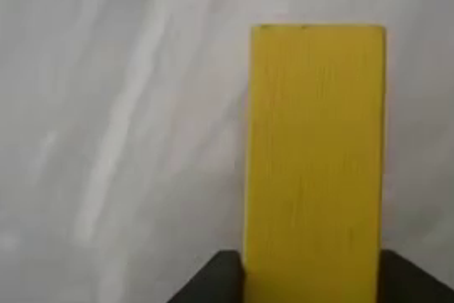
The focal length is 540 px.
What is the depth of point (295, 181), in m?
0.091
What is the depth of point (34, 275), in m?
0.120
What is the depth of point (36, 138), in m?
0.122
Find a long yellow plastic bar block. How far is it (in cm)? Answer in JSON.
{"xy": [314, 161], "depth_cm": 9.1}
